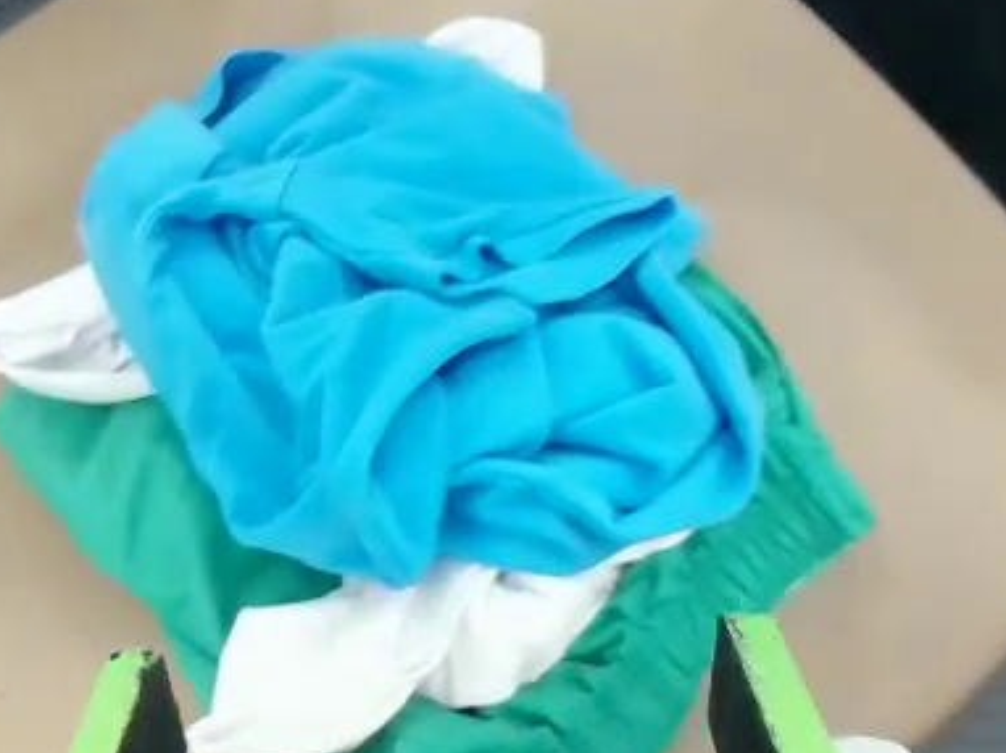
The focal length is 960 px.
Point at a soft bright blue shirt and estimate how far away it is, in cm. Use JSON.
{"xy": [417, 333], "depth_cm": 29.5}
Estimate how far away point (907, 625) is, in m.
0.407
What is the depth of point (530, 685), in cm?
34.5
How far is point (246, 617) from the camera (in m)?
0.323
